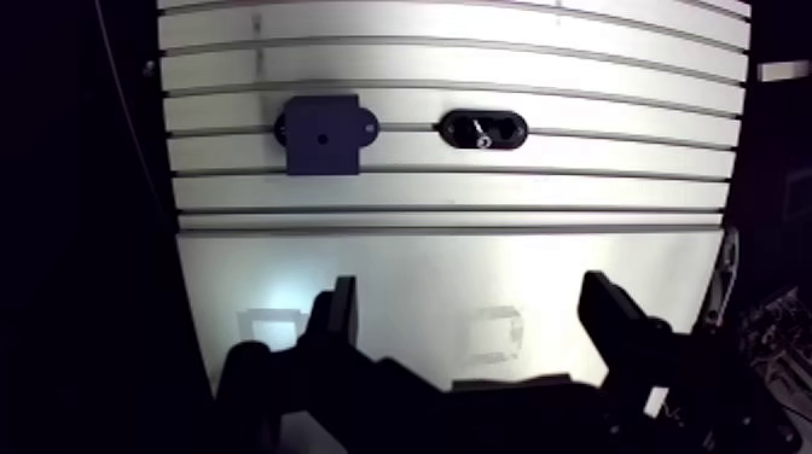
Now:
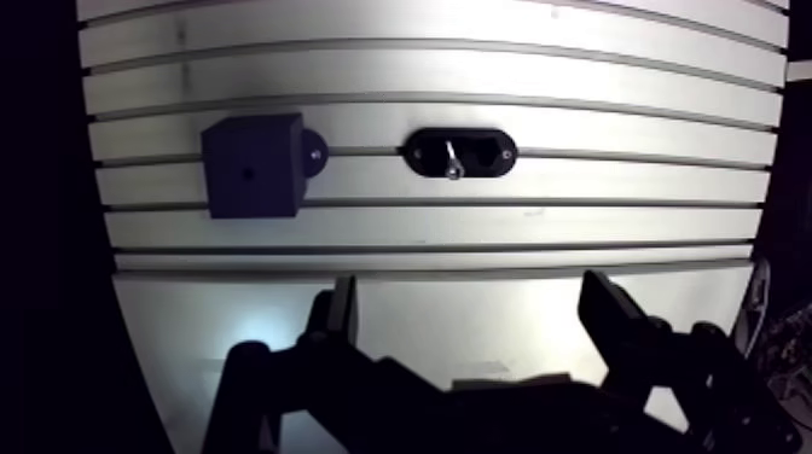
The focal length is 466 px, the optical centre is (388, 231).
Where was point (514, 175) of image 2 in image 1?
[525, 149]
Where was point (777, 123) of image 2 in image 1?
[741, 112]
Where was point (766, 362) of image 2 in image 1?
[748, 348]
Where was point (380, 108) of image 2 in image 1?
[420, 92]
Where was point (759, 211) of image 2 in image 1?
[727, 185]
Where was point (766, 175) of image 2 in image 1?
[732, 155]
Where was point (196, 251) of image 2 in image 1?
[257, 211]
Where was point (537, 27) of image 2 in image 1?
[545, 31]
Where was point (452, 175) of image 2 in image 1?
[481, 145]
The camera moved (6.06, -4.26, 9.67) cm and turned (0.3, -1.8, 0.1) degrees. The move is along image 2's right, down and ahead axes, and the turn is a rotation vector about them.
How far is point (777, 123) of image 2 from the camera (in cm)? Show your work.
Same point in image 1: (741, 112)
Lens distortion: too large to triangulate
Depth ~ 41.1 cm
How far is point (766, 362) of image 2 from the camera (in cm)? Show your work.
Same point in image 1: (748, 348)
Lens distortion: too large to triangulate
Depth ~ 166.0 cm
